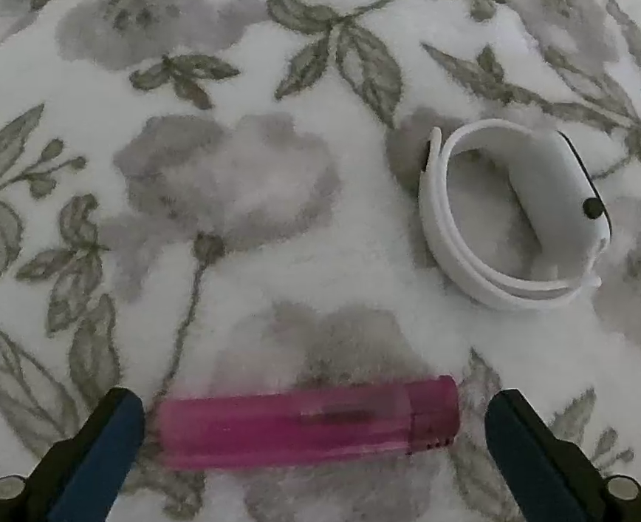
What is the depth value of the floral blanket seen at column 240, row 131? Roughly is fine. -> Its depth is about 13 cm.
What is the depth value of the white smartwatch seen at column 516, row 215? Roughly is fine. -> Its depth is about 13 cm.
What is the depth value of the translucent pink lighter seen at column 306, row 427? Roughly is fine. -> Its depth is about 11 cm.
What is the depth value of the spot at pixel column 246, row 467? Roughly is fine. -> Its depth is about 11 cm.
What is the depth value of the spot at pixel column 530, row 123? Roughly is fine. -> Its depth is about 14 cm.
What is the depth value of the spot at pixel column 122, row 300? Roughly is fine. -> Its depth is about 12 cm.
